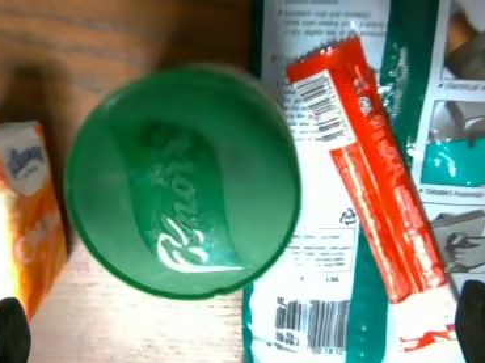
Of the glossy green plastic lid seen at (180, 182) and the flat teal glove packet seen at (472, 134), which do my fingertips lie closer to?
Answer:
the glossy green plastic lid
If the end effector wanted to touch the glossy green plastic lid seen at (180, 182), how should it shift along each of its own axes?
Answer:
left by 1.3 cm / up by 2.1 cm / forward by 3.0 cm
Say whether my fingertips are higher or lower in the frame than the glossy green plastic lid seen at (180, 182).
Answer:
lower
